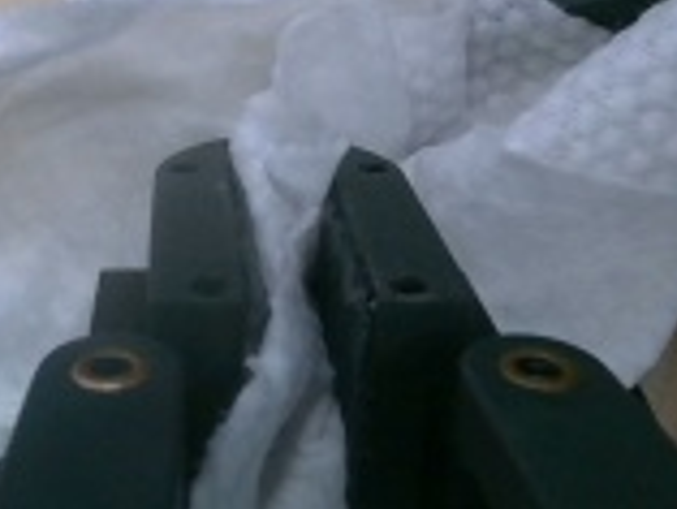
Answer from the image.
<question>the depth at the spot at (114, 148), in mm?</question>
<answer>93 mm</answer>
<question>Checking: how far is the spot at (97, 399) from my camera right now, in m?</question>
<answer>0.060 m</answer>
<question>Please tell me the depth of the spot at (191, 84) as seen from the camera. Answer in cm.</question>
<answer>9.6 cm</answer>
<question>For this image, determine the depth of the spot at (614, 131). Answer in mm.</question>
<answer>97 mm</answer>
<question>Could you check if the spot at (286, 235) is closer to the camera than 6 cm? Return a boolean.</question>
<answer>False</answer>
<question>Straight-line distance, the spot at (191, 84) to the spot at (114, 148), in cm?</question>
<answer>1.1 cm</answer>
